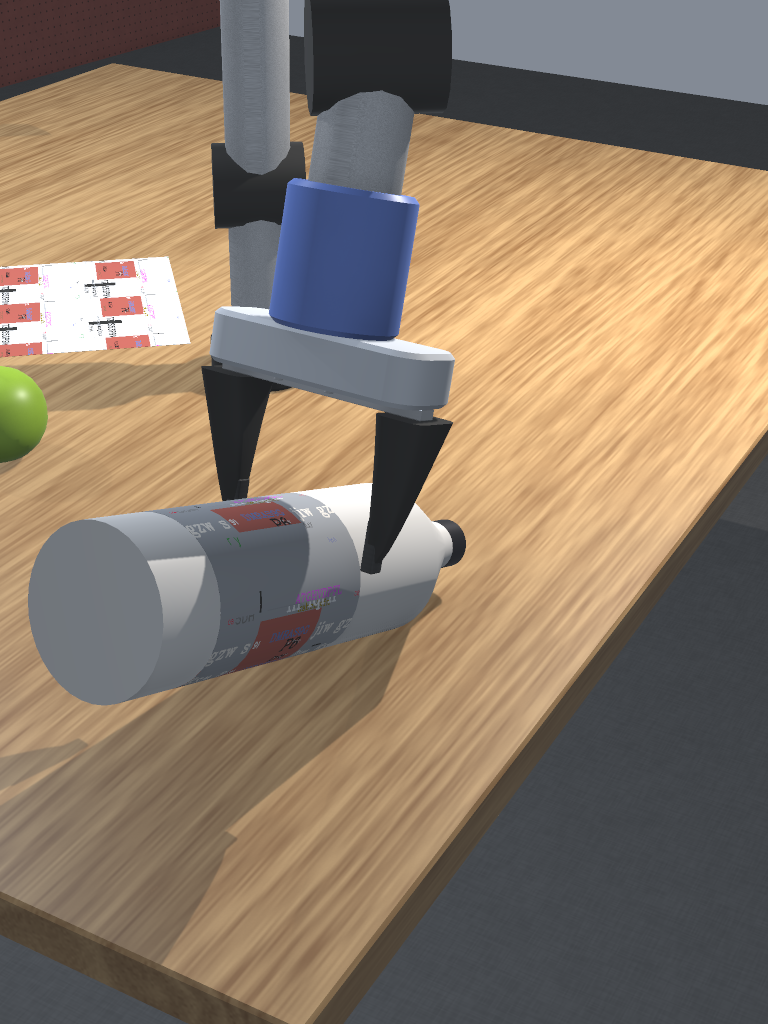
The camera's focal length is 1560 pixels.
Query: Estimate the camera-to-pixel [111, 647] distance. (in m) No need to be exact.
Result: About 0.72 m
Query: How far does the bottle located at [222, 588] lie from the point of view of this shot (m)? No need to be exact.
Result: About 0.74 m
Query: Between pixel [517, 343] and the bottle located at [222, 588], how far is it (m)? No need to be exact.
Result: About 0.64 m
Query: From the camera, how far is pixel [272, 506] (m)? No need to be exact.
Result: About 0.81 m
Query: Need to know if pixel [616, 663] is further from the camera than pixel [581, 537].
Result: Yep
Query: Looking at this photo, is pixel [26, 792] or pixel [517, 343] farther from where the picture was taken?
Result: Pixel [517, 343]
